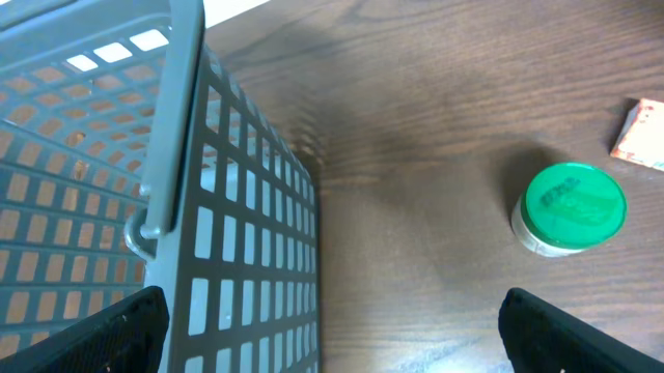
[request] Must the jaws be moved left so they line up with the basket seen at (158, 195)?
[reply] Yes
[request] How far do I shift left or right to line up with the green-lidded jar? Answer in cm. Tell me briefly.
[reply] For the green-lidded jar: 17.8 centimetres right.
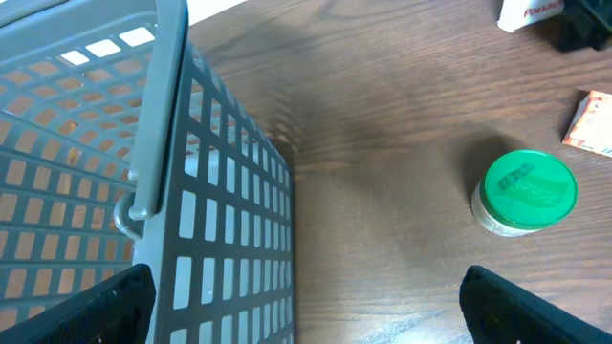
[request] Must the jaws be moved left so they line up with the green-lidded jar?
[reply] No
[request] How far do I shift left or right to line up with the basket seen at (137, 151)? Answer in cm. Tell me briefly.
[reply] For the basket: 7.3 centimetres left.
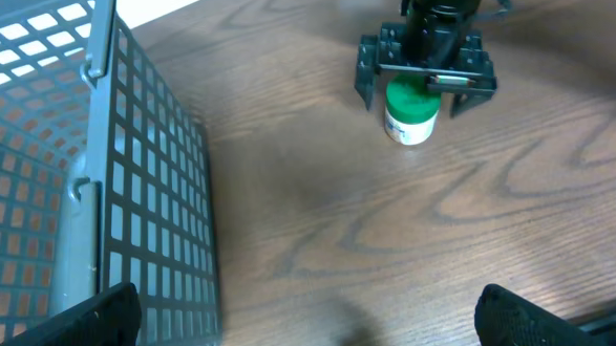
[request] Must the jaws be moved left so they line up with the small container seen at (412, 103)?
[reply] No
[request] How far do I shift left or right to line up with the grey basket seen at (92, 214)? Answer in cm. Tell me briefly.
[reply] For the grey basket: 12.8 centimetres left.
